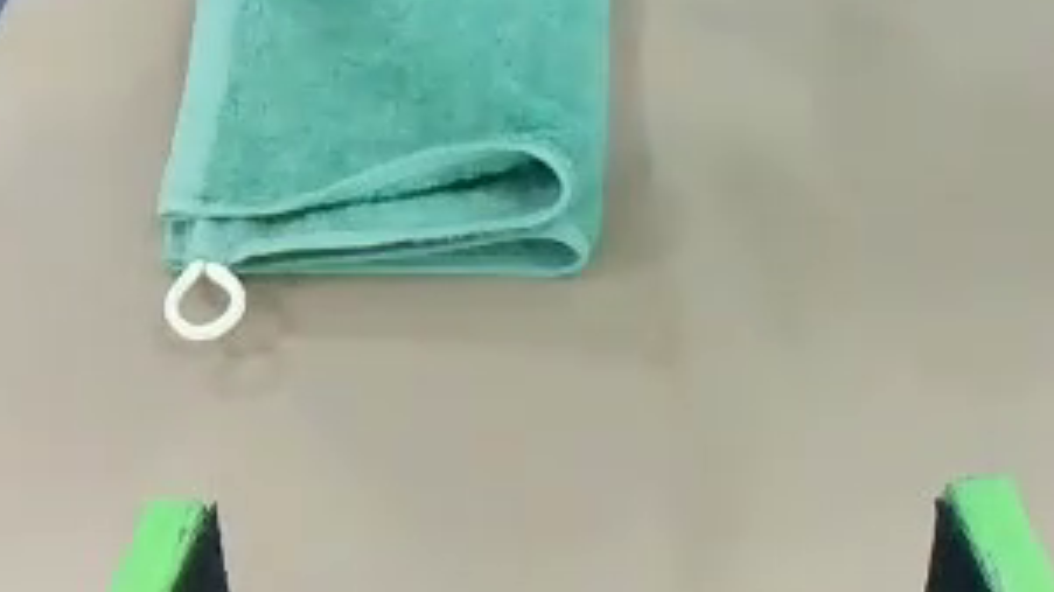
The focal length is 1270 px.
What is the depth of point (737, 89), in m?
0.528
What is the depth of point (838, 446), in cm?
43.5
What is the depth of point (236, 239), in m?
0.479
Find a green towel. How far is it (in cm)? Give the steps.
Pixel: (397, 89)
Opposite edges: (185, 94), (608, 101)
Size in pixels = sqrt((608 - 185)**2 + (101 - 94)**2) = 423 px
Real size ~ 17.6 cm
Distance = focal length * real size / size in pixels = 1270 * 17.6 / 423 = 52.8 cm
